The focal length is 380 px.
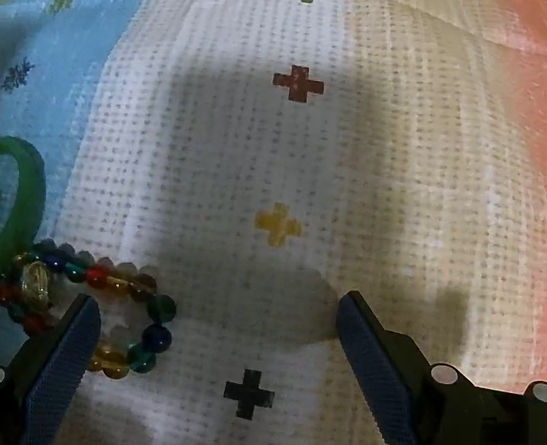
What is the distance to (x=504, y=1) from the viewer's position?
0.173 meters

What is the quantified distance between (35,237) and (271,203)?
0.303 ft

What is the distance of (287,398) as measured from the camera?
0.111 metres

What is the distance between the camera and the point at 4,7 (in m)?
0.169

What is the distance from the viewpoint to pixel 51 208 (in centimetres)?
12.9

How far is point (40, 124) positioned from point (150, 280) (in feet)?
0.296

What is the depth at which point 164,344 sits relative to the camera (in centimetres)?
11.4

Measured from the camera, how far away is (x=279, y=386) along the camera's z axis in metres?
0.112

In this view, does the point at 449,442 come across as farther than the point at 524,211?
No

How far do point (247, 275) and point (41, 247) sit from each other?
0.080m

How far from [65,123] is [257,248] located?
98 millimetres

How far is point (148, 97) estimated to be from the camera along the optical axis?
0.142 meters

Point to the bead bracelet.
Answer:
(102, 302)

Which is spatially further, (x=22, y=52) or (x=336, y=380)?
(x=22, y=52)

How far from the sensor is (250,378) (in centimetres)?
11.3

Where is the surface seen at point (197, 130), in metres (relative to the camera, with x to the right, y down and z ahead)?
(-0.029, -0.035, 0.138)

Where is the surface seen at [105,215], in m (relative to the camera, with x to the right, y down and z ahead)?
(-0.061, -0.002, 0.128)

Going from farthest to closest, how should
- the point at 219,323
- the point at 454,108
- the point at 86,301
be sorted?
the point at 454,108 > the point at 219,323 > the point at 86,301
